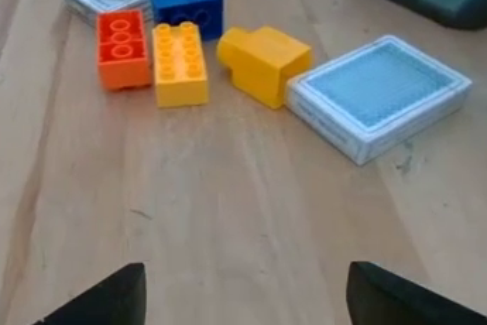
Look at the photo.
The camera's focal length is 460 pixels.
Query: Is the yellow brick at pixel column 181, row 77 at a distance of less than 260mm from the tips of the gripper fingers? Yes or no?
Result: Yes.
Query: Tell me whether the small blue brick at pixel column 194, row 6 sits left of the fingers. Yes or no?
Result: Yes.
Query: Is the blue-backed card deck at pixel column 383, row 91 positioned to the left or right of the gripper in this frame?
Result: Right.
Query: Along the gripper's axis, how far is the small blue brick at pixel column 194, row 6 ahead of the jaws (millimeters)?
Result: 247mm.
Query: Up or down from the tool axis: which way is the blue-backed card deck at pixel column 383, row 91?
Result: Up.
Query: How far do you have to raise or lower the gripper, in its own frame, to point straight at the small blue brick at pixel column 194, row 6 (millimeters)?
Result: Up 71mm.
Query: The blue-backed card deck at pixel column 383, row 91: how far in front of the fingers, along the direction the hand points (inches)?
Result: 7.0in.
